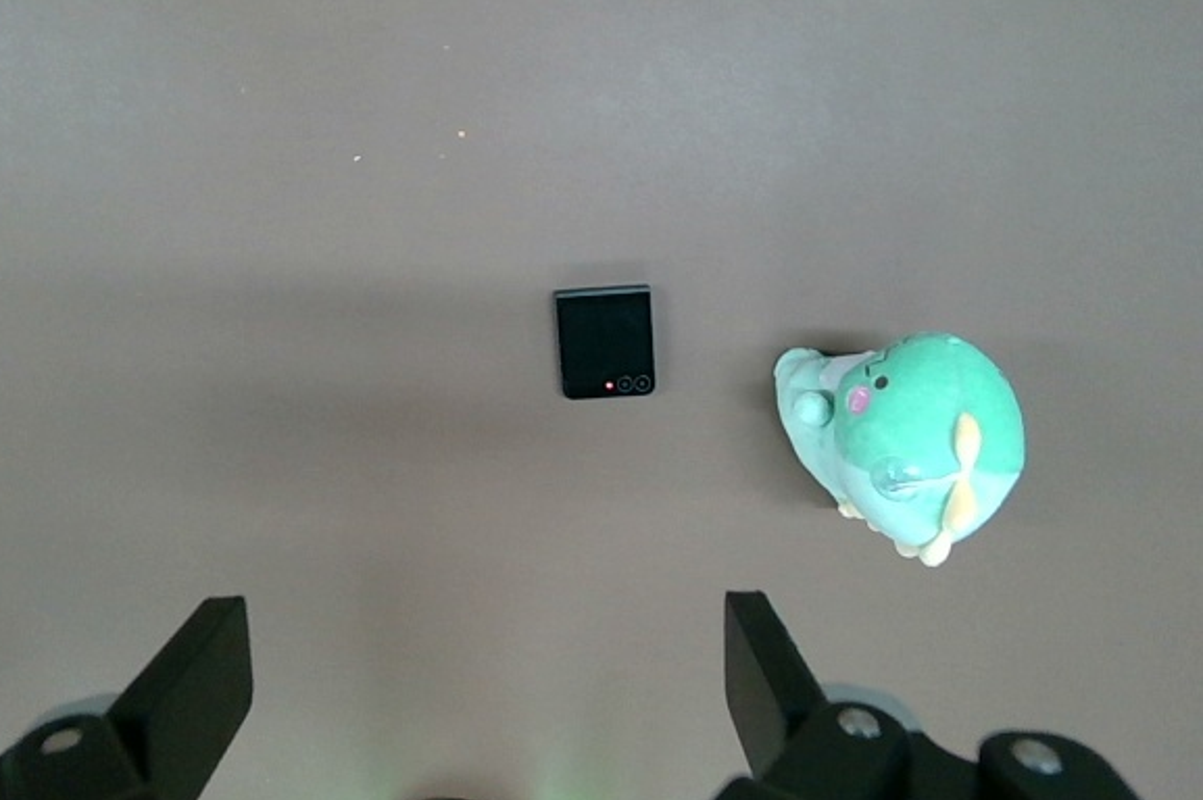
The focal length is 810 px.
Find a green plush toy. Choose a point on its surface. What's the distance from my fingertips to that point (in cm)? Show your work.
Where the fingertips would meet: at (487, 609), depth ≈ 16.4 cm
Green plush toy: at (901, 440), depth ≈ 44.8 cm
Ahead = object depth - fingertip depth = 44.8 - 16.4 = 28.4 cm
Right of the fingertips ≈ 21.2 cm
Down from the fingertips ≈ 1.0 cm
Straight-line distance = √(ahead² + right² + down²) = √(28.4² + 21.2² + 1.0²) = 35.5 cm
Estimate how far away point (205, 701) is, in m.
0.13
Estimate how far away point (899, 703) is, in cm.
65.7
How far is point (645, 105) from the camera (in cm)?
59.0
